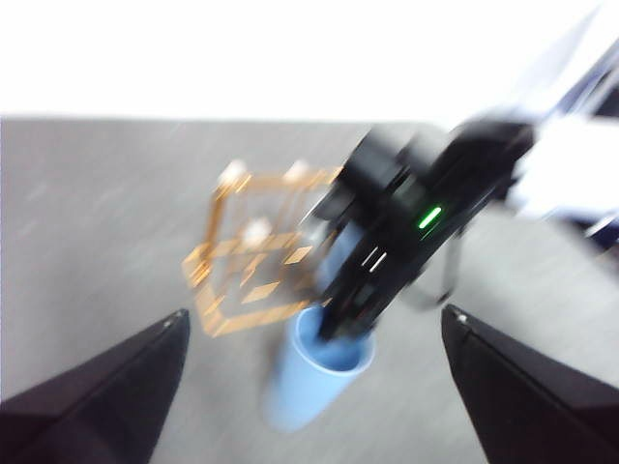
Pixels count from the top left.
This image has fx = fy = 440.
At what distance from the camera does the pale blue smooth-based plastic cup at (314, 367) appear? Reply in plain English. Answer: It's 38.4 cm away.
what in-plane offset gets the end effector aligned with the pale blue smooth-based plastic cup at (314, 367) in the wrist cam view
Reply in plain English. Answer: I'd say 0.2 cm left and 17.3 cm down.
